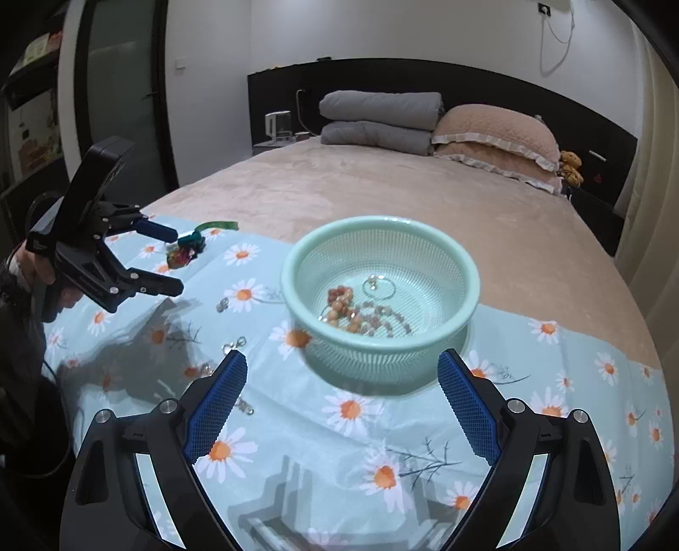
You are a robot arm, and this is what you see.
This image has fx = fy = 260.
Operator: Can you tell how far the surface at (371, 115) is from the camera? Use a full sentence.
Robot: Looking through the camera, the surface at (371, 115) is about 111 centimeters away.
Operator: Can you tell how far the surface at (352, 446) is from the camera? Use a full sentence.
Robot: Looking through the camera, the surface at (352, 446) is about 20 centimeters away.
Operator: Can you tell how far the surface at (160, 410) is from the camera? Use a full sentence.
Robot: Looking through the camera, the surface at (160, 410) is about 6 centimeters away.
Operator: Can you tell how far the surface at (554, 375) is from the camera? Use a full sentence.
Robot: Looking through the camera, the surface at (554, 375) is about 21 centimeters away.
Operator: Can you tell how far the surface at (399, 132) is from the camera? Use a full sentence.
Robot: Looking through the camera, the surface at (399, 132) is about 111 centimeters away.
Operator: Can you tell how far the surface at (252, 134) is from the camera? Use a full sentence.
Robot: Looking through the camera, the surface at (252, 134) is about 200 centimeters away.
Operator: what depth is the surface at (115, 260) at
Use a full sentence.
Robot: By my estimate, the surface at (115, 260) is 15 centimeters from the camera.
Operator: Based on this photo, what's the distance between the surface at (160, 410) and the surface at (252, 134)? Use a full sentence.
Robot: The distance from the surface at (160, 410) to the surface at (252, 134) is 249 centimeters.
